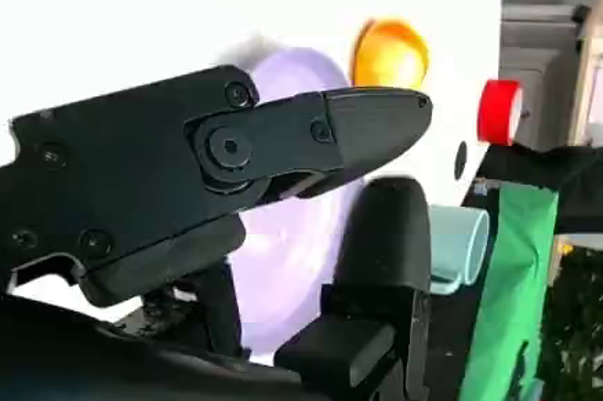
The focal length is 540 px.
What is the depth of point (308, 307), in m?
0.409
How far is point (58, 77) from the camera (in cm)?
21.8
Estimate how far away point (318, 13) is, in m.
0.370
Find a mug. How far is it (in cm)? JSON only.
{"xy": [458, 229], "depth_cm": 54.4}
